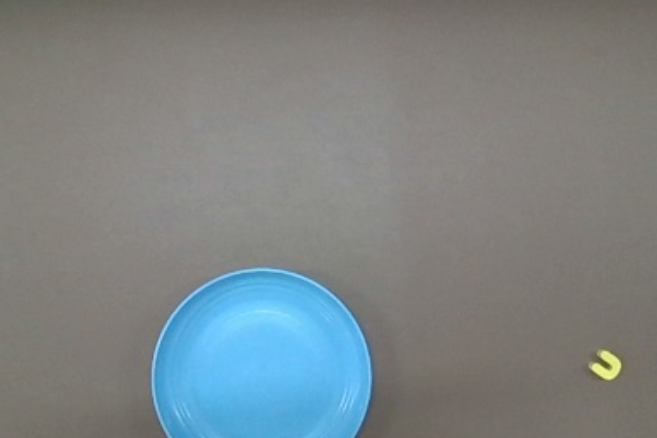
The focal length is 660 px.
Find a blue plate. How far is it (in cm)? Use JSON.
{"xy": [261, 357], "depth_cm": 61.2}
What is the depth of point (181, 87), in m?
0.63
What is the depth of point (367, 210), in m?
0.62
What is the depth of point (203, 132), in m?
0.62
